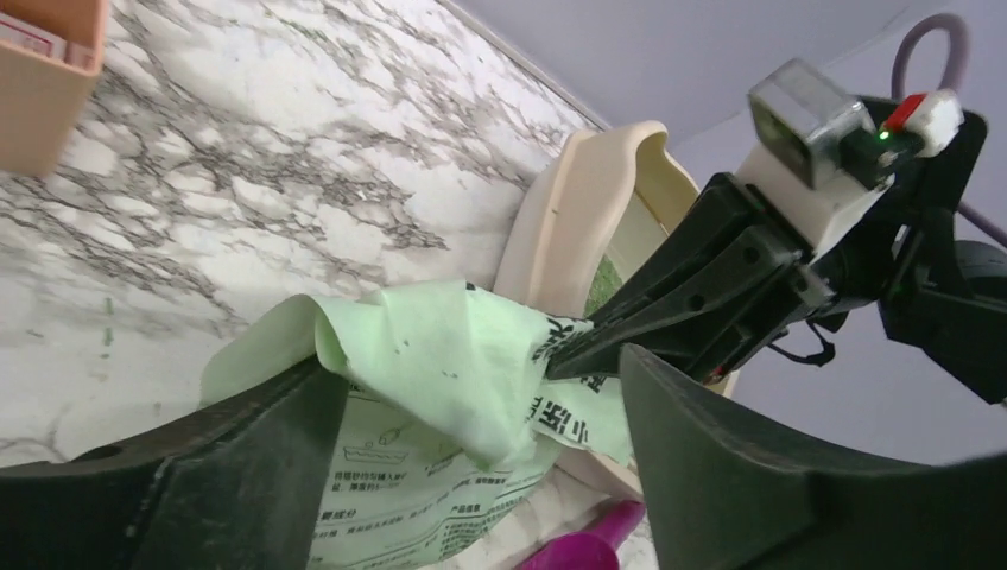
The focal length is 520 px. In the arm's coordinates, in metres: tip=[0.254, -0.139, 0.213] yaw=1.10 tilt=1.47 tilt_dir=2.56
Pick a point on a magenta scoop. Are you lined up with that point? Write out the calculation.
Magenta scoop: at (593, 545)
Where the gripper would land if it went straight down: (434, 376)
Offset right in the image ≈ 0.290 m
Offset up in the image ≈ -0.022 m
Image right, in the arm's axes = (cos(yaw), sin(yaw)) = (cos(1.10), sin(1.10)) = (0.454, 0.891)
Image up, in the arm's axes = (-sin(yaw), cos(yaw)) = (-0.891, 0.454)
Move = offset right × image right + offset up × image up = 0.290 × (0.454, 0.891) + (-0.022) × (-0.891, 0.454) = (0.151, 0.248) m
Target = tip + move = (0.254, -0.139) + (0.151, 0.248) = (0.405, 0.109) m
Distance to move = √(0.151² + 0.248²) = 0.290 m
Lined up (within 0.02 m)? 0.290 ≥ 0.02, so no
